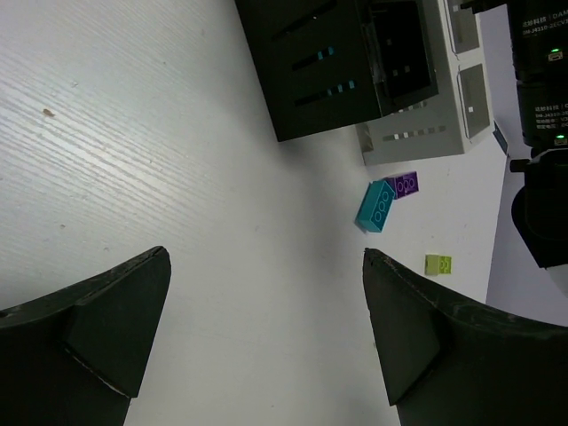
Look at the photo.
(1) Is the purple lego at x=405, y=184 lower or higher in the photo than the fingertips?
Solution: higher
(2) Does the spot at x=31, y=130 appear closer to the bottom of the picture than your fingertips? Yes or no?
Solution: no
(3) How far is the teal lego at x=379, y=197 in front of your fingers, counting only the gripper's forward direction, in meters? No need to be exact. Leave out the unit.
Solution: 0.23
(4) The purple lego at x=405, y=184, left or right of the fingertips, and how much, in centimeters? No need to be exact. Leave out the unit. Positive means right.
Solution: +19
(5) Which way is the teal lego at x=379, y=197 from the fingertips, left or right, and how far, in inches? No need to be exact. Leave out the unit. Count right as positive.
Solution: +6
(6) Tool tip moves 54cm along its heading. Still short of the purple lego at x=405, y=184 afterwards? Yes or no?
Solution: no
